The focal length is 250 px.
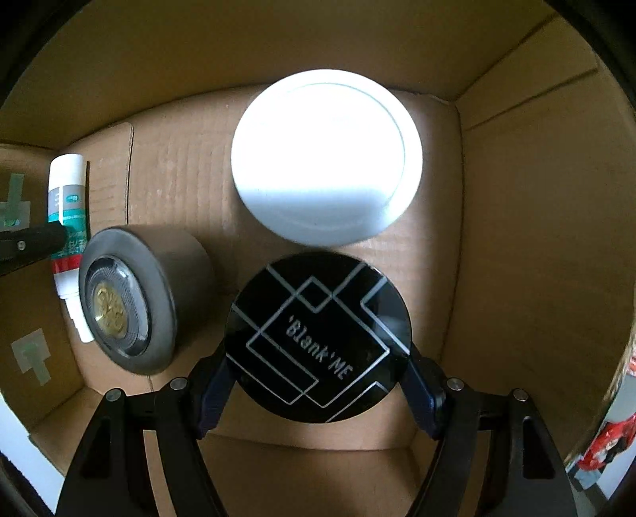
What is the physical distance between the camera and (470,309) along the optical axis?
0.109 m

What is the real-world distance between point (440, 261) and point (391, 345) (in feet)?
0.172

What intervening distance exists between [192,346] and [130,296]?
0.069m

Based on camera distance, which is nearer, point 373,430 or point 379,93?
point 379,93

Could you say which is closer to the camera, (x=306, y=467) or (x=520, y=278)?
(x=520, y=278)

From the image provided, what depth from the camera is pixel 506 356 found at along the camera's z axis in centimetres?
7.7

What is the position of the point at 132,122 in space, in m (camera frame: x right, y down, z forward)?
(-0.112, -0.089, 0.098)

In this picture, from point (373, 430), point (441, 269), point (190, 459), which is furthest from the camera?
point (373, 430)

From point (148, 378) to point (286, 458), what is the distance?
11.4cm

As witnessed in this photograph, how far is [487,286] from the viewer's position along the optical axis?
9.6 centimetres

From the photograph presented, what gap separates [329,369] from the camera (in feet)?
0.297

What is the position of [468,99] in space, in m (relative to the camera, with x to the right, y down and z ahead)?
(0.078, -0.087, 0.085)

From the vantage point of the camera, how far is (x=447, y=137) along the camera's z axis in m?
0.100

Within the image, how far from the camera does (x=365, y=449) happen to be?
0.143 metres

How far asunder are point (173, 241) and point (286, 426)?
129 mm

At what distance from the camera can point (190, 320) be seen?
0.092m

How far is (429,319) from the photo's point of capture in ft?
0.393

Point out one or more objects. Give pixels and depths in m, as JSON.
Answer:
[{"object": "black round case", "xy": [318, 337], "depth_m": 0.089}]
